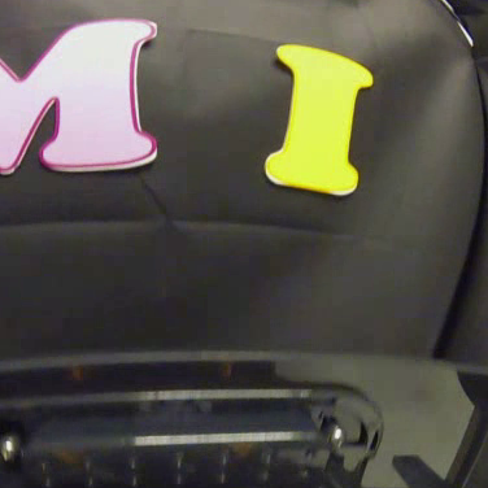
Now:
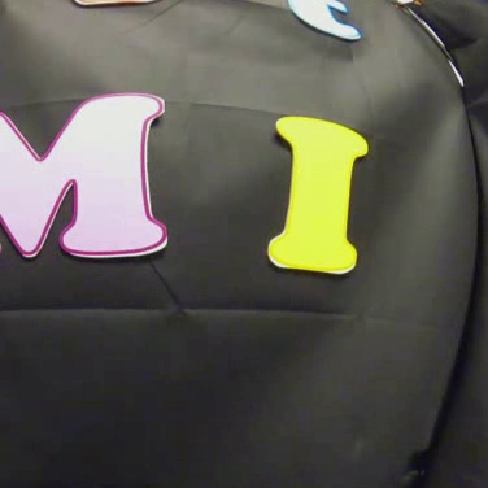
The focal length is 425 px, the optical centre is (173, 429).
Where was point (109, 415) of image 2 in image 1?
[93, 337]
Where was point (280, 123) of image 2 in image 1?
[281, 50]
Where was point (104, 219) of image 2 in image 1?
[89, 134]
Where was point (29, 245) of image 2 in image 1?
[6, 162]
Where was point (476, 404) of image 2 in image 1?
[476, 338]
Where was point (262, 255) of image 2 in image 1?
[259, 170]
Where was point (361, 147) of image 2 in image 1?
[365, 78]
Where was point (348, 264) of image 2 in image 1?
[349, 186]
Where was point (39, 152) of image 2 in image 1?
[19, 74]
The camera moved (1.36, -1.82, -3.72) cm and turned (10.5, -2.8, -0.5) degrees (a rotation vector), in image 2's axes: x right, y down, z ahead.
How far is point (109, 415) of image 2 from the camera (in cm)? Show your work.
In image 1: (93, 337)
Lens distortion: too large to triangulate
Depth by eye ~ 64.4 cm
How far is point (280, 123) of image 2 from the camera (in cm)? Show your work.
In image 1: (281, 50)
Lens distortion: too large to triangulate
Depth by eye ~ 47.1 cm
